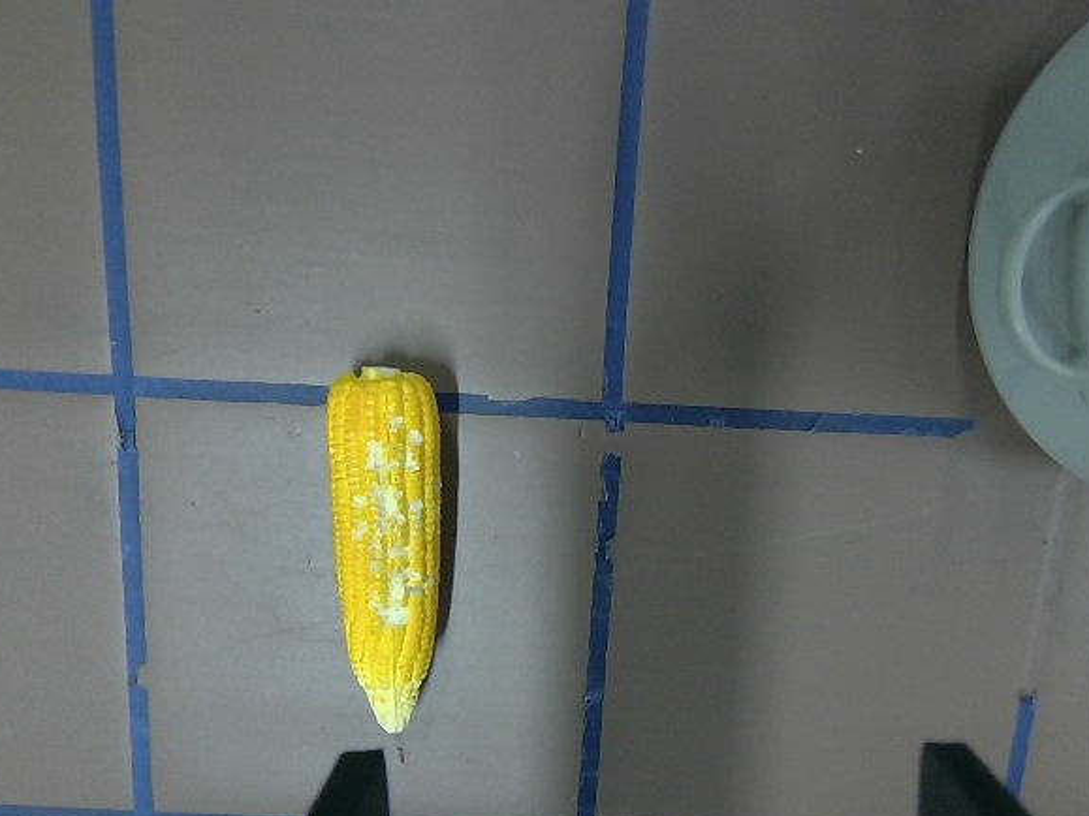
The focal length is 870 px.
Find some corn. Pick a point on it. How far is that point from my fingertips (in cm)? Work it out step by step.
Where the fingertips would meet: at (646, 767), depth: about 16.0 cm
Corn: at (382, 422), depth: about 38.3 cm
Ahead = object depth - fingertip depth = 38.3 - 16.0 = 22.3 cm
Right of the fingertips: about -9.8 cm
Down from the fingertips: about -7.2 cm
Straight-line distance = sqrt(ahead^2 + right^2 + down^2) = sqrt(22.3^2 + (-9.8)^2 + (-7.2)^2) = 25.4 cm
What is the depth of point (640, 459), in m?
0.44
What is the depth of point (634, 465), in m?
0.44
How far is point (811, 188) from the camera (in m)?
0.41
